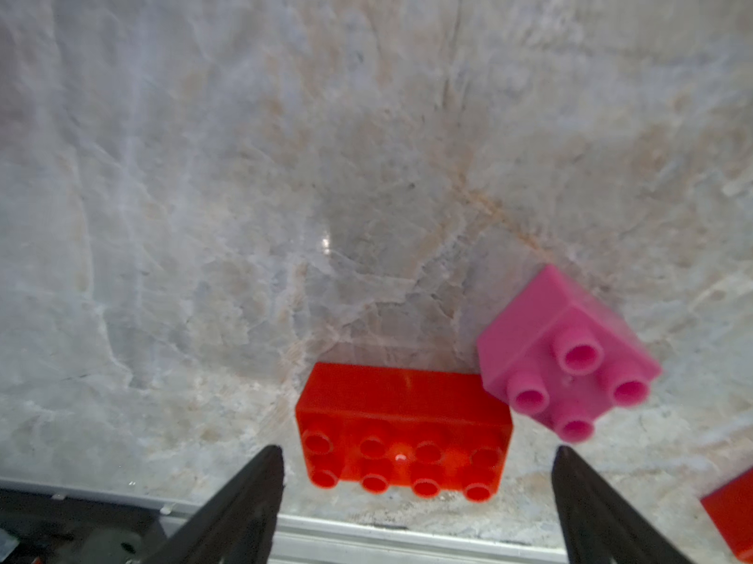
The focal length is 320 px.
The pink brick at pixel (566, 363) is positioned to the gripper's right.
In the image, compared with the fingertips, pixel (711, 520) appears lower.
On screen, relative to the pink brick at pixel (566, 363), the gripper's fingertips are lower.
